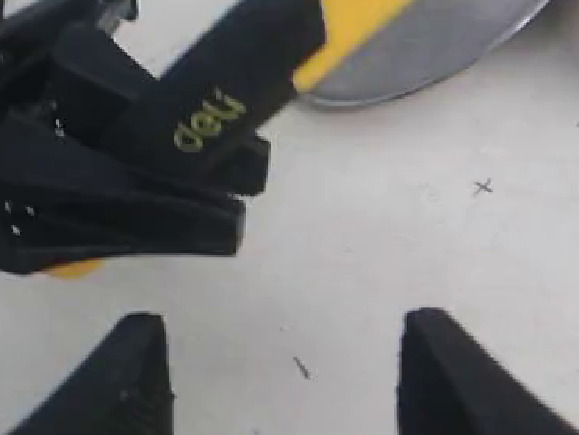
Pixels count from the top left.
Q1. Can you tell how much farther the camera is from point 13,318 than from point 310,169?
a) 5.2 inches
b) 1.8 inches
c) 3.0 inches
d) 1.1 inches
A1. a) 5.2 inches

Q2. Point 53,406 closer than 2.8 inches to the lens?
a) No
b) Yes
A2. a) No

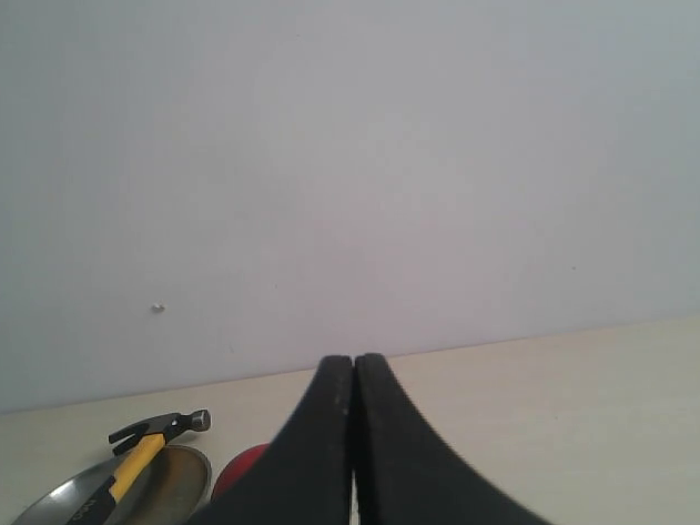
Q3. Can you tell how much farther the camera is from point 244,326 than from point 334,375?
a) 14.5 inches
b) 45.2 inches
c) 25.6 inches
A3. c) 25.6 inches

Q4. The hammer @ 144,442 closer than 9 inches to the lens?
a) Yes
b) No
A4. b) No

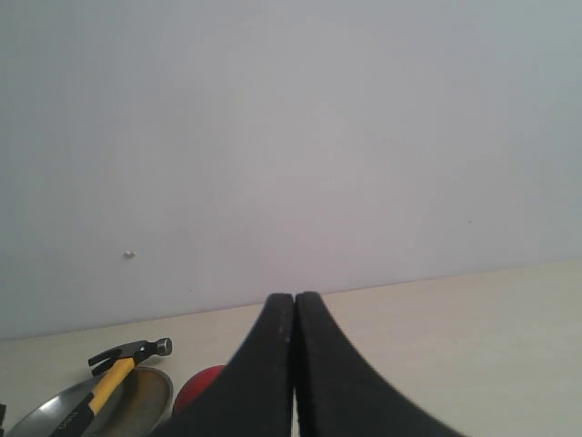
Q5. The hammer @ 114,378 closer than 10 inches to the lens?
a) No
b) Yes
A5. a) No

